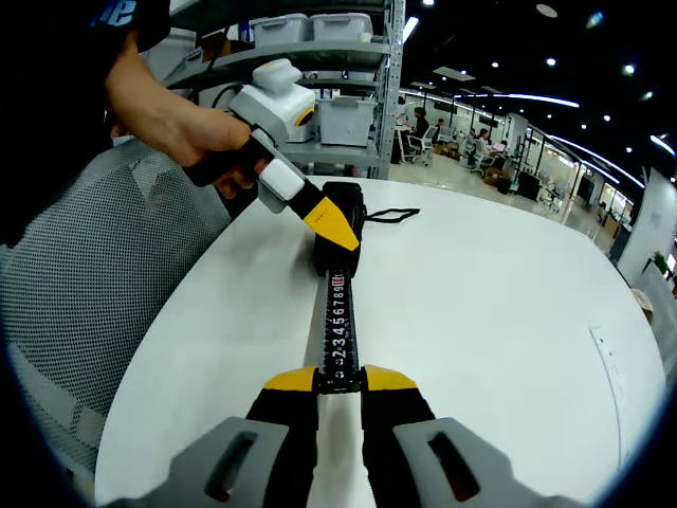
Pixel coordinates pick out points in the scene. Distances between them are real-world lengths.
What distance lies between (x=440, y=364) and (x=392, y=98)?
950mm

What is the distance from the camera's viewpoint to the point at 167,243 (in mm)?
230

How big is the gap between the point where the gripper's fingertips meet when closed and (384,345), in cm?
6.0

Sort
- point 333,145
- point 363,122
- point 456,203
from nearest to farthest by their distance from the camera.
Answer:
1. point 456,203
2. point 363,122
3. point 333,145

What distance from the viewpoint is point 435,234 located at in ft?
1.073

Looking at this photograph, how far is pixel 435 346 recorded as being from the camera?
0.175 m

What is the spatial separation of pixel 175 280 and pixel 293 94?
0.878 ft

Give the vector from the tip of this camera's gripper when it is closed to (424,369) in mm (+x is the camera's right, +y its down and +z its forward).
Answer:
(62, 25, 32)

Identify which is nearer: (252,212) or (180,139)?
(180,139)

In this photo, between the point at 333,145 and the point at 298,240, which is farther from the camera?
the point at 333,145

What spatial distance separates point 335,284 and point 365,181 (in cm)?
38.5

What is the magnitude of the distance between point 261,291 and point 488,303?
9.89 inches

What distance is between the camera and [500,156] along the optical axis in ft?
11.331

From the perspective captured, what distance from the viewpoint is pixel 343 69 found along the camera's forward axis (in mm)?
1029

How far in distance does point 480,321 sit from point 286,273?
0.709 ft

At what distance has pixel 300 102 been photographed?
0.175m

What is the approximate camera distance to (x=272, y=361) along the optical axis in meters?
0.157

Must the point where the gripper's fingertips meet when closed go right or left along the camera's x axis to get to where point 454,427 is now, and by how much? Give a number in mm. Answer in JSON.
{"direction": "right", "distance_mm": 31}

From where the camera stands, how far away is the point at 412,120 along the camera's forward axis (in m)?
3.786

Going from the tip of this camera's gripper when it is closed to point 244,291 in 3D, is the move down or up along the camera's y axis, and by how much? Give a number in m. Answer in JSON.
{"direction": "up", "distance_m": 0.031}

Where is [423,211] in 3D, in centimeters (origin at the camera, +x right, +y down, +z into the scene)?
(15.1, -9.5, 39.2)

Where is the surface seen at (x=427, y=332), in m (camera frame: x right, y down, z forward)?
(0.078, 0.065, 0.187)

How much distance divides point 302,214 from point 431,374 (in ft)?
0.556

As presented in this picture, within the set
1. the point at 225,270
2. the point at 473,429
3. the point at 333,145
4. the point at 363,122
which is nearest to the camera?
the point at 473,429

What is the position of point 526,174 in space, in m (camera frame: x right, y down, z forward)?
(3.839, -1.837, 3.229)

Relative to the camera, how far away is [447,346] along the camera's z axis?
0.174 metres

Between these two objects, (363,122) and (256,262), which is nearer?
(256,262)
